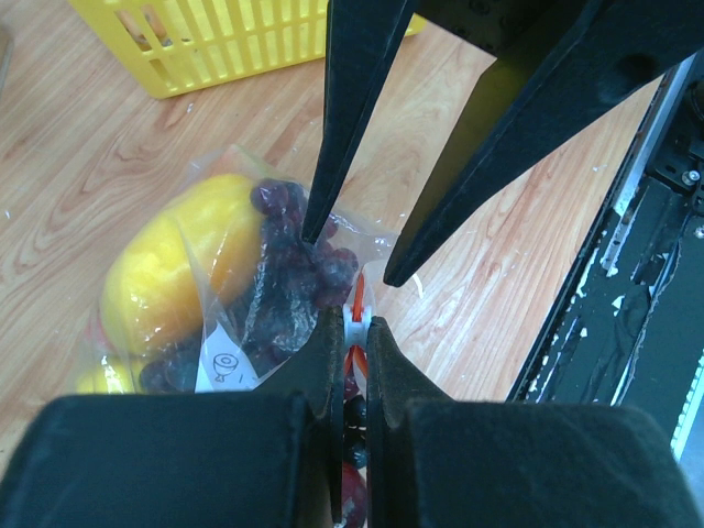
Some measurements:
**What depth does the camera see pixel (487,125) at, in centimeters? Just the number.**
9.8

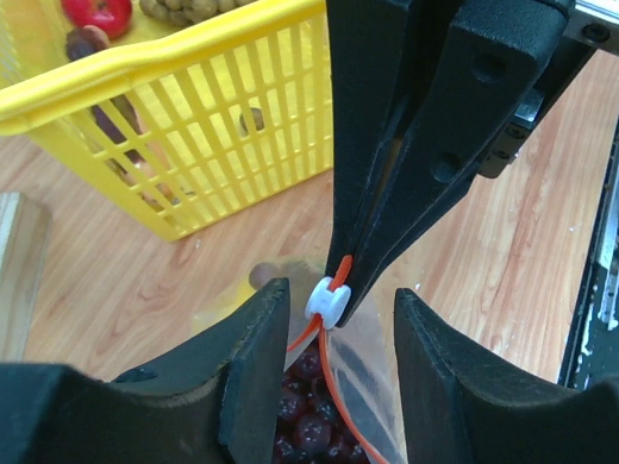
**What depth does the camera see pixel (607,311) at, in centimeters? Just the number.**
39.7

